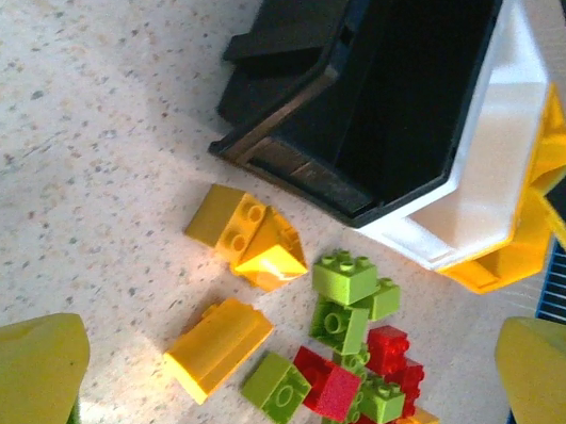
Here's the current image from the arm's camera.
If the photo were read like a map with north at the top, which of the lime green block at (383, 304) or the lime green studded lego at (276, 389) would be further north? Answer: the lime green block
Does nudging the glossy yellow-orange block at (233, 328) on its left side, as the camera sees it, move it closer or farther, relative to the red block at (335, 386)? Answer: closer
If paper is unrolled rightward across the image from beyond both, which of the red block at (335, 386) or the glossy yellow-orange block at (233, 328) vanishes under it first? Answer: the glossy yellow-orange block
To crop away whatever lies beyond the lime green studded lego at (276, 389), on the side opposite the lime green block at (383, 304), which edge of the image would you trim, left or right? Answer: left
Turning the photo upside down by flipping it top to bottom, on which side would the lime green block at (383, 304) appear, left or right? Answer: right
